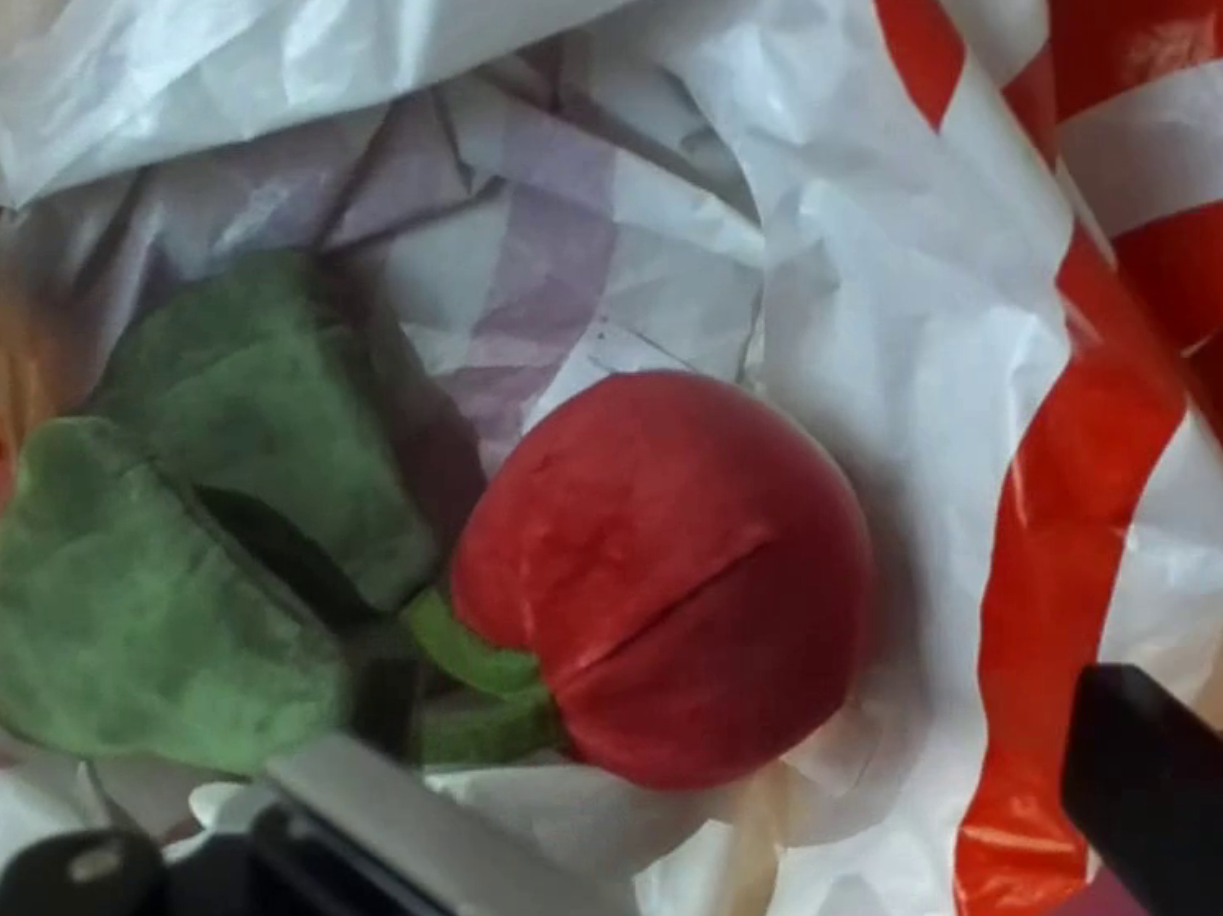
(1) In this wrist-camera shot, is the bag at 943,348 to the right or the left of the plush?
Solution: Right
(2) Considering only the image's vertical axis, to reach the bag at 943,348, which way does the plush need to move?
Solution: Up
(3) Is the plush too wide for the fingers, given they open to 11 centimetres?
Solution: No
